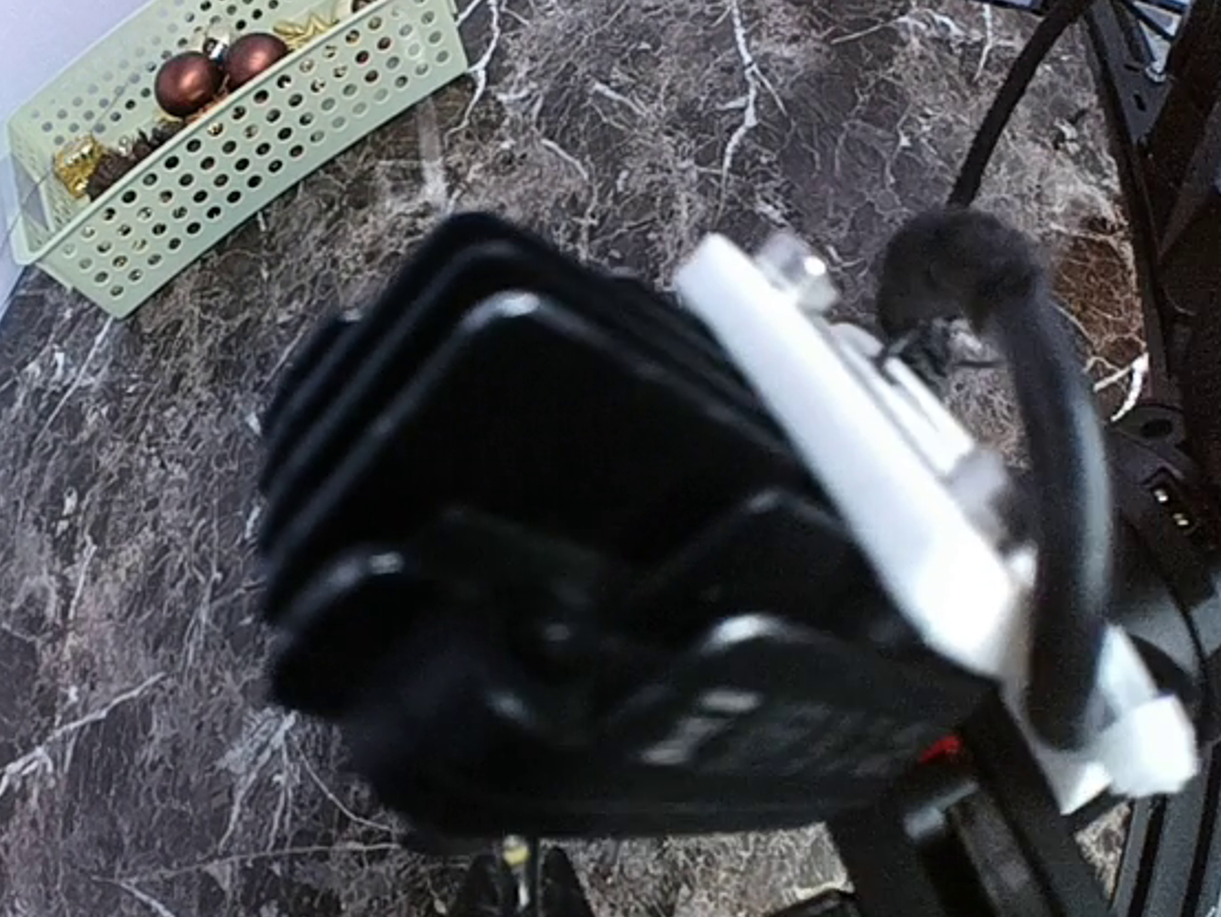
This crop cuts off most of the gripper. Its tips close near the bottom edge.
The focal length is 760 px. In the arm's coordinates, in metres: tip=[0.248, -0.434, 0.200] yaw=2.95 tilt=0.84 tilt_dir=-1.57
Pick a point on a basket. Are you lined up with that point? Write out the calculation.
Basket: pixel (113, 245)
Where the gripper would land if it went straight down: (625, 817)
Offset right in the image ≈ -0.252 m
Offset up in the image ≈ 0.282 m
Image right, in the arm's axes = (cos(yaw), sin(yaw)) = (cos(2.95), sin(2.95)) = (-0.982, 0.190)
Image up, in the arm's axes = (-sin(yaw), cos(yaw)) = (-0.190, -0.982)
Move = offset right × image right + offset up × image up = -0.252 × (-0.982, 0.190) + 0.282 × (-0.190, -0.982) = (0.194, -0.325) m
Target = tip + move = (0.248, -0.434) + (0.194, -0.325) = (0.442, -0.759) m
Length of the move = √(0.194² + (-0.325)²) = 0.378 m
Lined up (within 0.02 m)? 0.378 ≥ 0.02, so no
